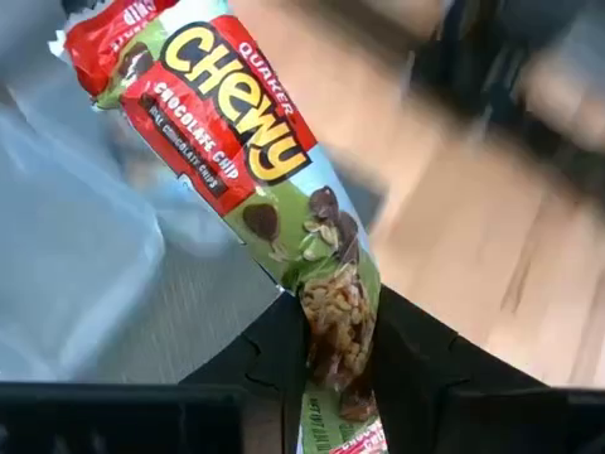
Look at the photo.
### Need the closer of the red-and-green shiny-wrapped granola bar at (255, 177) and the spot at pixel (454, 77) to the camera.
red-and-green shiny-wrapped granola bar at (255, 177)

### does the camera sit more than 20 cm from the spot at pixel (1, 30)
Yes.

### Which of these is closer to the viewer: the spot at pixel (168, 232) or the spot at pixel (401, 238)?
spot at pixel (168, 232)

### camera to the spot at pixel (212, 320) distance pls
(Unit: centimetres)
35.7

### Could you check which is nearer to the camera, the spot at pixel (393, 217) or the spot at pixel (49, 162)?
spot at pixel (49, 162)

